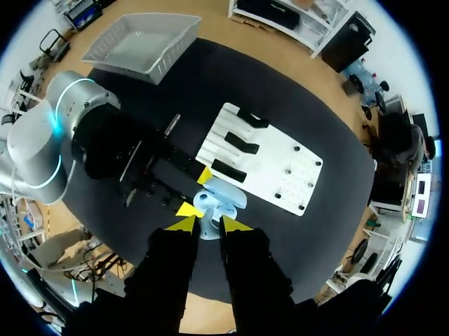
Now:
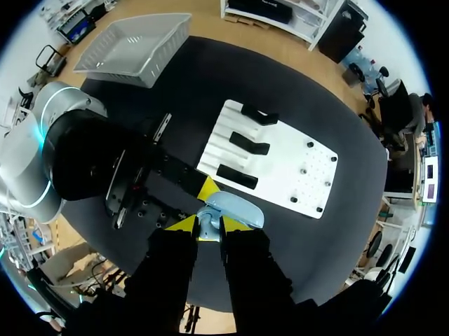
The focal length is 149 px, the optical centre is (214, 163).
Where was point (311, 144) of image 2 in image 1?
[298, 148]
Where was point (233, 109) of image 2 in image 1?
[231, 112]
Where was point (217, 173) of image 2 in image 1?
[212, 167]
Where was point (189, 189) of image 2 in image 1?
[191, 175]
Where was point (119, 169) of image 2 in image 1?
[134, 156]
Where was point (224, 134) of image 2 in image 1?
[220, 132]
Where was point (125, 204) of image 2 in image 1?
[137, 185]
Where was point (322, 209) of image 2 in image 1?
[304, 207]
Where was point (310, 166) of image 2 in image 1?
[295, 168]
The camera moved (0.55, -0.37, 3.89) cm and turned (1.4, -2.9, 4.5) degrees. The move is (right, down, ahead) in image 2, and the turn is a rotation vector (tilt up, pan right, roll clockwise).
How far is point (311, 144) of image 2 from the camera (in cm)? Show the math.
Match in image 1: (298, 148)
Lens distortion: too large to triangulate
Depth ~ 26.0 cm
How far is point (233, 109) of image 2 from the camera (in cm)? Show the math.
Match in image 1: (231, 112)
Lens distortion: small
Corrected for the turn = (231, 112) rotated by (-1.4, 2.9, -4.5) degrees = (235, 114)
Parallax in y = 114 - 109 = 5 px, too small to triangulate
Depth ~ 27.7 cm
